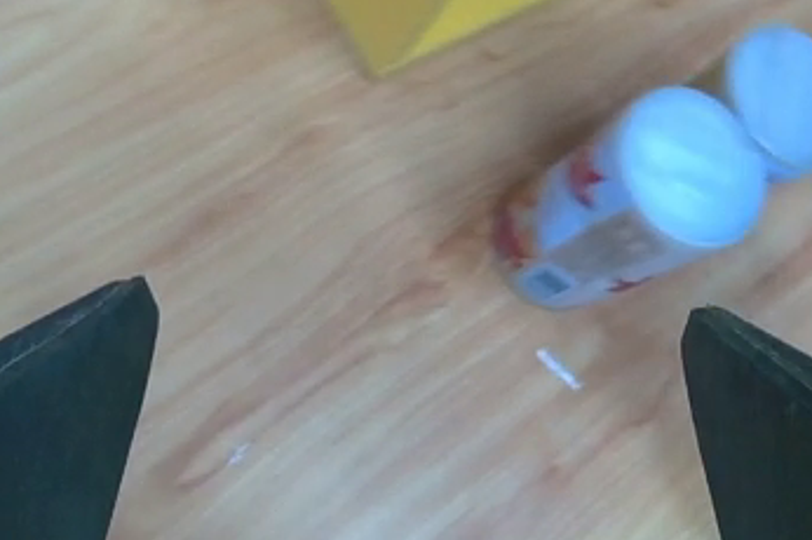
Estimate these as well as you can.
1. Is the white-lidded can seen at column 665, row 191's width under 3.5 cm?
Nope.
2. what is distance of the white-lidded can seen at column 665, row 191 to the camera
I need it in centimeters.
34.2 cm.
